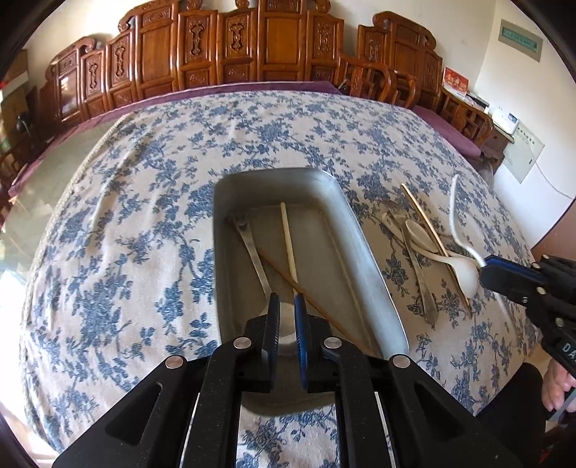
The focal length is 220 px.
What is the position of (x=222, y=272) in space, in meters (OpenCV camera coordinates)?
(-0.058, 0.024, 0.189)

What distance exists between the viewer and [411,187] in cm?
31.9

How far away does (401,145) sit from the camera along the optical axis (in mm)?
408

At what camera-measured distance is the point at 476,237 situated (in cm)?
27.3

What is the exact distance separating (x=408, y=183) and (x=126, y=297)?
426mm

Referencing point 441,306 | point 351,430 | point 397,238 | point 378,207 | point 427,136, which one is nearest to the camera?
point 351,430

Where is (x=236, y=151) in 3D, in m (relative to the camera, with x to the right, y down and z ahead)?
(-0.082, -0.151, 0.326)

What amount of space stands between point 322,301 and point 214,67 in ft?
4.21

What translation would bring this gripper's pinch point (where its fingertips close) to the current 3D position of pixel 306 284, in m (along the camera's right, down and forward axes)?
(0.018, 0.003, 0.077)

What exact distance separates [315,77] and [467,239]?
3.960 ft

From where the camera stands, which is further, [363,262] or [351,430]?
[363,262]

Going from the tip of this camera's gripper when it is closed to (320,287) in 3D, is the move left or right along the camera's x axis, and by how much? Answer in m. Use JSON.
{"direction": "right", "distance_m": 0.031}

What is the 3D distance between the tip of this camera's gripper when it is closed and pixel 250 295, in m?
0.07

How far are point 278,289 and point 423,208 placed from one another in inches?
10.07

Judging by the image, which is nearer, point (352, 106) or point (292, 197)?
point (292, 197)

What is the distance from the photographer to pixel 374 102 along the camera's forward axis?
0.59 m

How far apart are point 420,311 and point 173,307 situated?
248 mm

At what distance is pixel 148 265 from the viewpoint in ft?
0.66

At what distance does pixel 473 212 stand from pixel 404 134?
0.27 m

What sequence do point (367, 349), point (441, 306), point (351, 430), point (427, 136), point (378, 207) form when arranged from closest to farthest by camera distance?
point (351, 430), point (367, 349), point (441, 306), point (378, 207), point (427, 136)

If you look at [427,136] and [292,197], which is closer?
[292,197]

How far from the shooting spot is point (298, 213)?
9.97 inches

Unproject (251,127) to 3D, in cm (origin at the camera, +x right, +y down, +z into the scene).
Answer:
(-6.9, -22.8, 38.2)

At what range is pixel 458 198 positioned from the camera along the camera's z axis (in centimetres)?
32.6

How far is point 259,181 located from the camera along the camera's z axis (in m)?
0.22

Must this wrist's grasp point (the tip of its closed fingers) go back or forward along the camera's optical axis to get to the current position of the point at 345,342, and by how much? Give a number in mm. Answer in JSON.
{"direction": "back", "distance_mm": 53}

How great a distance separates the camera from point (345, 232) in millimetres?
212
